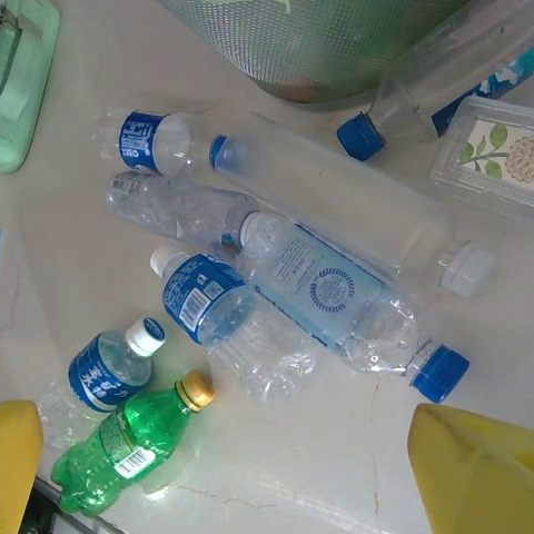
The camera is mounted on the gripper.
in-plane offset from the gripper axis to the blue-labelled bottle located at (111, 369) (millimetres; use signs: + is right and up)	[-95, -173]
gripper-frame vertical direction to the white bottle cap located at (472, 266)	down
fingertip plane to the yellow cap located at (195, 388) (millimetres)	206
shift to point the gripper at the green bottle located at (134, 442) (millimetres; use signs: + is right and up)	[-71, -210]
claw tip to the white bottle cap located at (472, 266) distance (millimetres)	214
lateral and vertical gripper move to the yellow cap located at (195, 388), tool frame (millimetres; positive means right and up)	[-23, -178]
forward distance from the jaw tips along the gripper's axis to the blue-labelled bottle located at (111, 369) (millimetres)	223
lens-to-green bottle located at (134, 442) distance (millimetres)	349
